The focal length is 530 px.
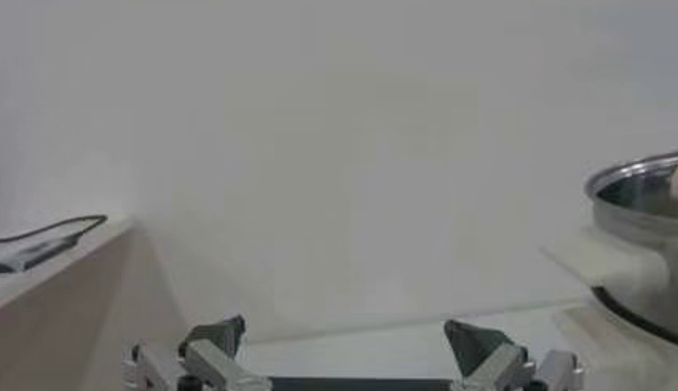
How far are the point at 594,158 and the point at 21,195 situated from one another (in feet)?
2.475

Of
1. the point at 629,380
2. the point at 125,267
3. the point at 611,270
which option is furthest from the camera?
the point at 125,267

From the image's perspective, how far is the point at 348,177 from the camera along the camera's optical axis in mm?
679

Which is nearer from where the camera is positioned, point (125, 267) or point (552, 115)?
point (552, 115)

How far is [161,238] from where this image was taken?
2.310ft

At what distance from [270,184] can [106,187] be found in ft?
0.732

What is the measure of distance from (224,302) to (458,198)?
344 millimetres

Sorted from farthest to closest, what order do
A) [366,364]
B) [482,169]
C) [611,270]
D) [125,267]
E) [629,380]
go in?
[125,267] > [482,169] > [366,364] > [629,380] > [611,270]

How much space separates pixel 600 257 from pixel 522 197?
14.12 inches

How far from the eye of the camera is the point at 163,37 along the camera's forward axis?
0.659 m

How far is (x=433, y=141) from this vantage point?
2.185 feet

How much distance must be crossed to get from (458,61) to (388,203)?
196 millimetres

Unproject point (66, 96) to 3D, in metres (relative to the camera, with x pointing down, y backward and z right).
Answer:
(-0.129, -0.677, -0.357)

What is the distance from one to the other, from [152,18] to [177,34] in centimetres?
3.8

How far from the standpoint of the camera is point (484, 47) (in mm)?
644

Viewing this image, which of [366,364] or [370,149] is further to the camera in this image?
[370,149]

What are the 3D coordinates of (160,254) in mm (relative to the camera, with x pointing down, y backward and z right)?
(80, -708, -244)

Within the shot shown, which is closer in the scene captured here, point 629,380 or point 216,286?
point 629,380

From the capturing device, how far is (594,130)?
65.4 cm

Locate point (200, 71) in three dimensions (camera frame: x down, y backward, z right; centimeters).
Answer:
(-15.8, -66.4, -17.7)

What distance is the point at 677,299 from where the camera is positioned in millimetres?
298

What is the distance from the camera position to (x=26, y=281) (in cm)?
46.6

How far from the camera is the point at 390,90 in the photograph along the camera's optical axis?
2.158 feet
